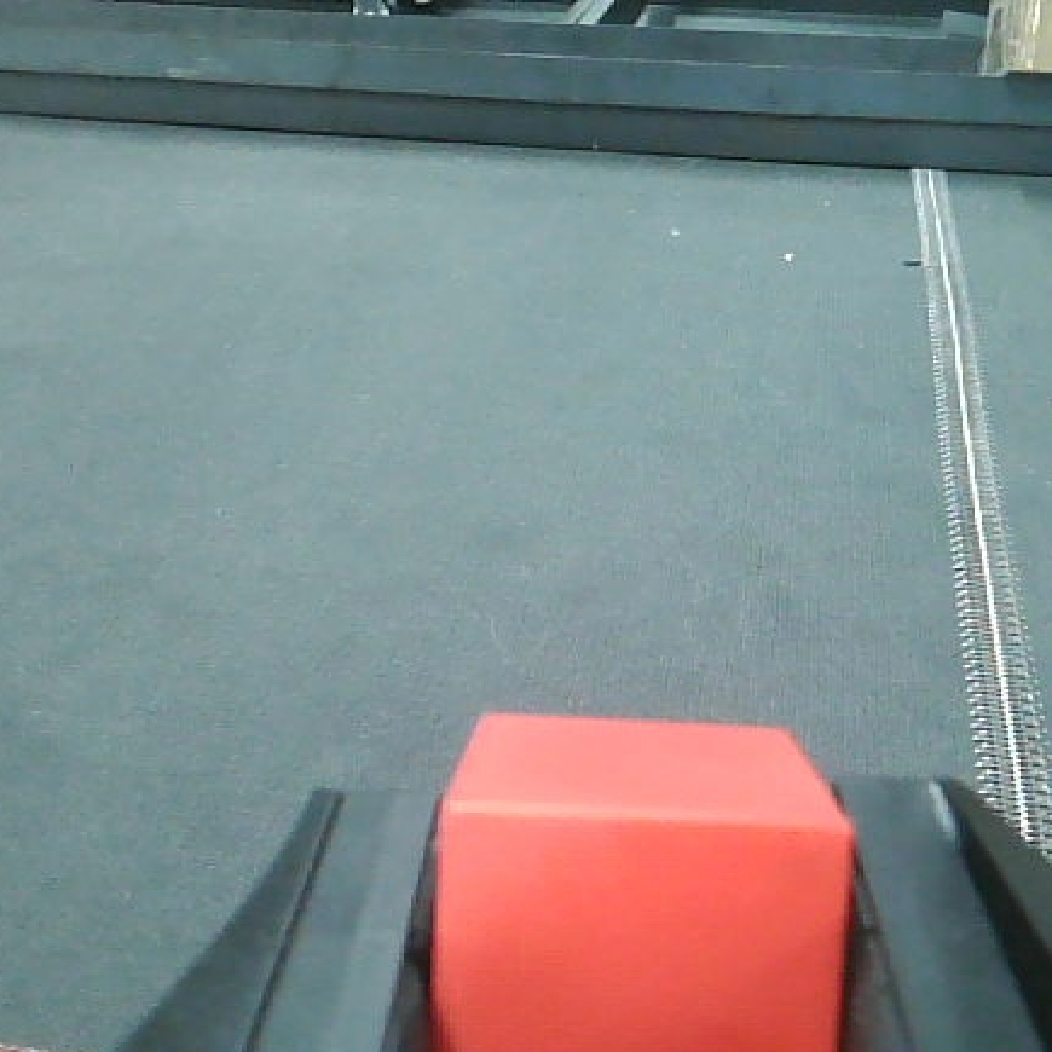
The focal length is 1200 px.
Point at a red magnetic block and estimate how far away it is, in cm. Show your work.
Location: (639, 912)
Edge pixels: (437, 936), (842, 952)
Size in the image = √((842 − 437)² + (952 − 936)²) = 405 px
Real size ≈ 3.2 cm
Depth = focal length × real size ÷ size in the image = 1200 × 3.2 ÷ 405 = 9.5 cm
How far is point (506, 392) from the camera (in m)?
0.694
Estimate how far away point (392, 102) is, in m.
1.050
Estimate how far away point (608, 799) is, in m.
0.095
